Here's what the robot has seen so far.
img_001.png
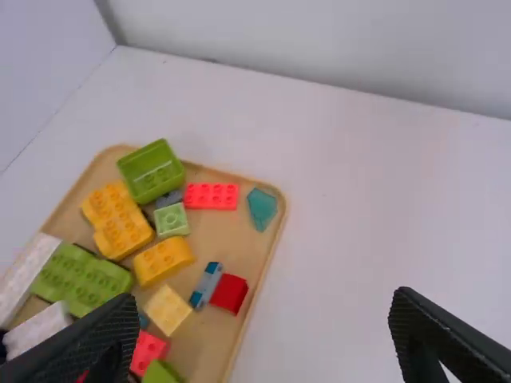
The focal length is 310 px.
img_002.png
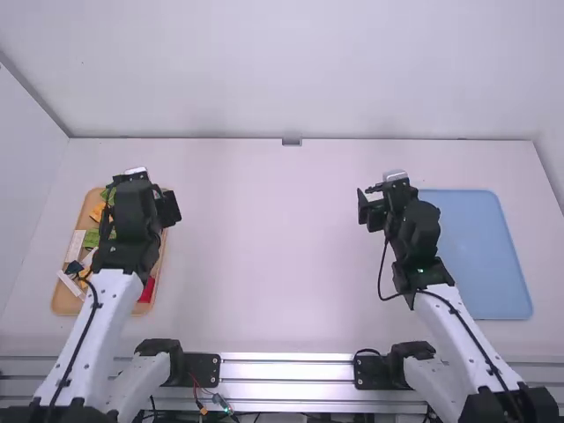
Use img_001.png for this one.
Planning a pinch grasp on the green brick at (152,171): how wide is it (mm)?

~69 millimetres

